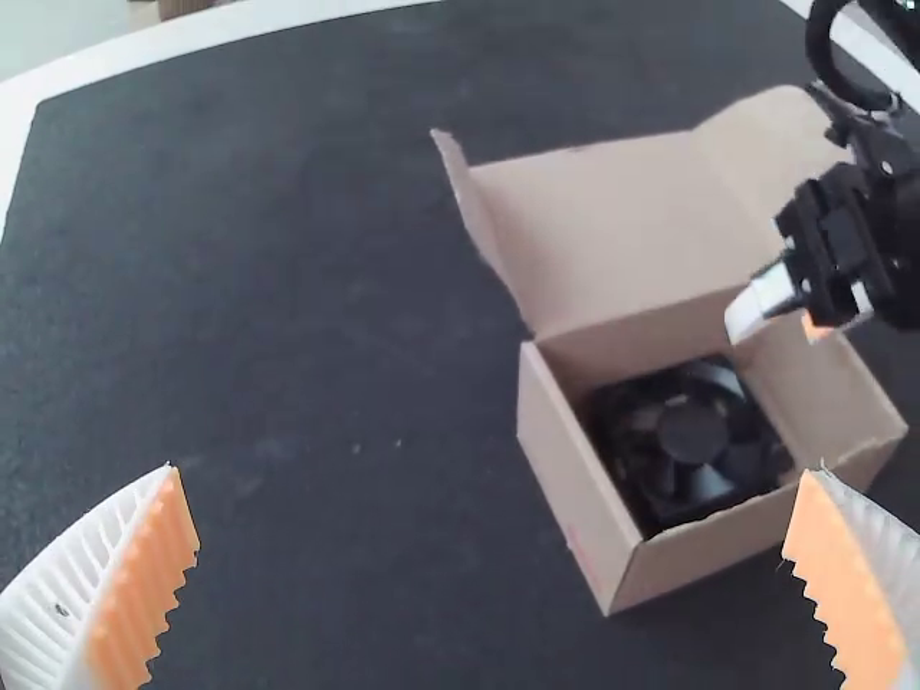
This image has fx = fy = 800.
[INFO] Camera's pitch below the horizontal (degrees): 48
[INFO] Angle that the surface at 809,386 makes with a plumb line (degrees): 2
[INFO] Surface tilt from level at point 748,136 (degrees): 65
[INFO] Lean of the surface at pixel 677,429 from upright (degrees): 87
